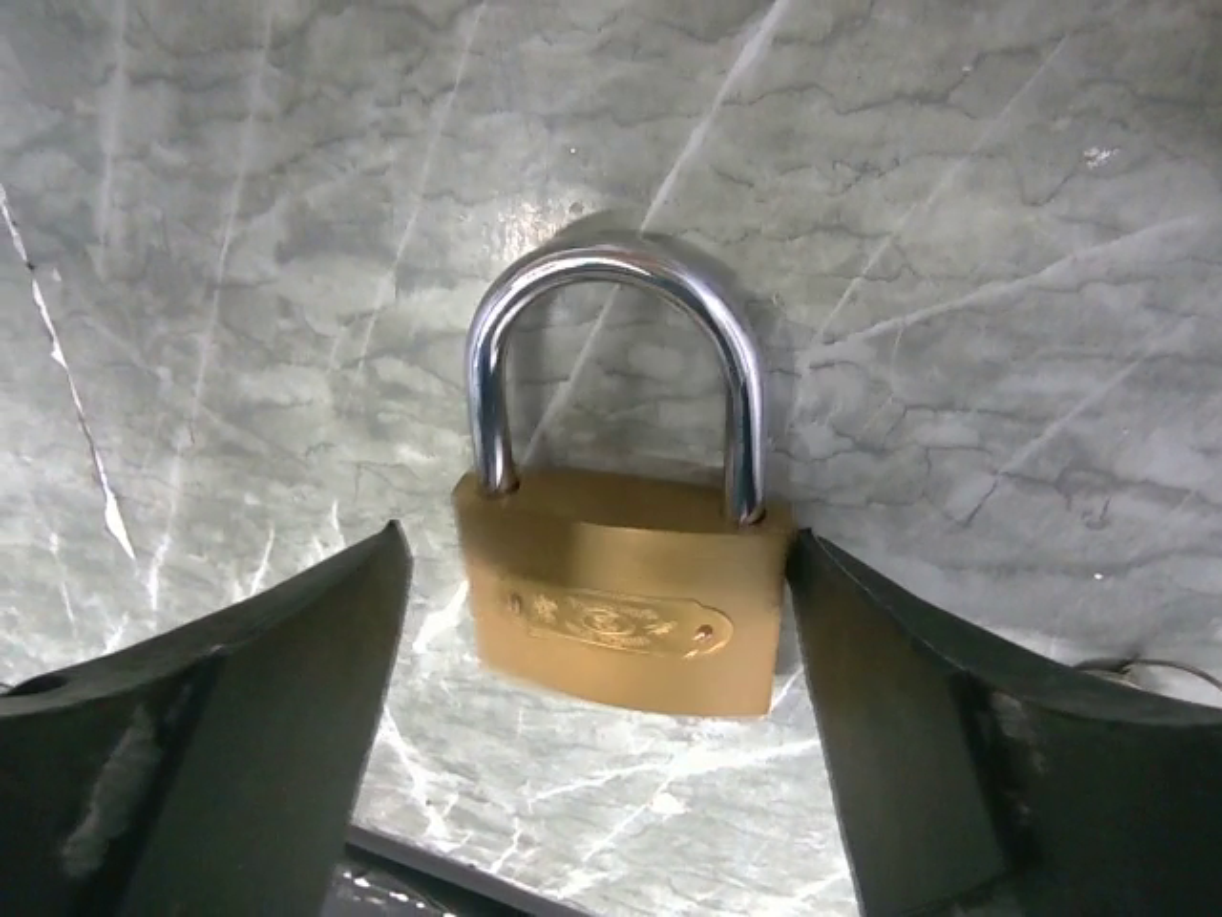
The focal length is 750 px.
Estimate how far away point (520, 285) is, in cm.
13.1
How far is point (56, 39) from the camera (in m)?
0.141
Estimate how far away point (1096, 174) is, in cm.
10.3
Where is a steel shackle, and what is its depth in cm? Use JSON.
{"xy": [631, 258], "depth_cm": 12.4}
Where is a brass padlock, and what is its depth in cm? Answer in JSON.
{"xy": [625, 591], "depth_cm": 13.9}
